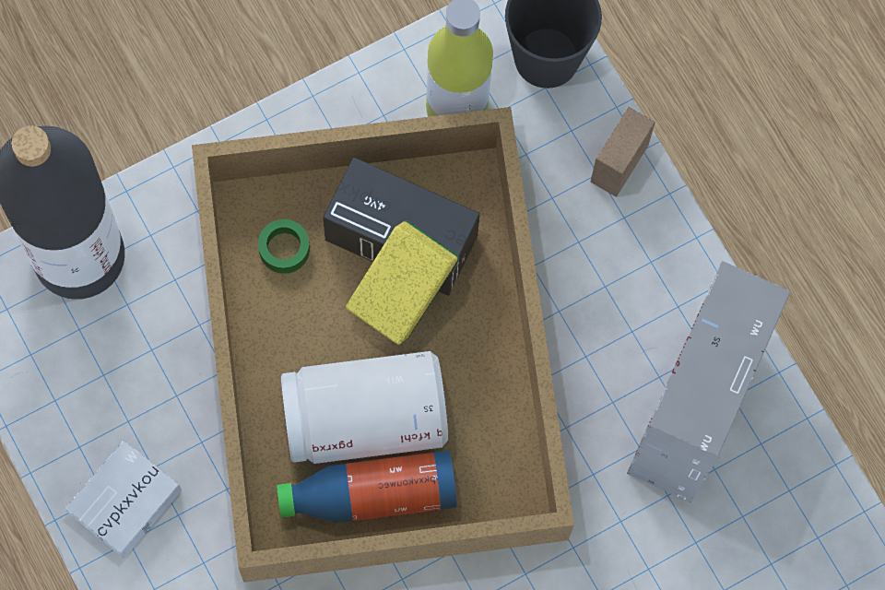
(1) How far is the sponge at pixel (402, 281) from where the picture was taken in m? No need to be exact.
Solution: ~2.2 meters
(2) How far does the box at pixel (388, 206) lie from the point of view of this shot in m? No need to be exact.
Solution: ~2.2 meters
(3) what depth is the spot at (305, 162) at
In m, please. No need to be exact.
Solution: ~2.3 meters
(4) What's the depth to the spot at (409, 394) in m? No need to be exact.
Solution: ~2.1 meters
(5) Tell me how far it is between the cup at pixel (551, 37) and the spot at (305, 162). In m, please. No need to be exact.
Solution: ~0.3 meters
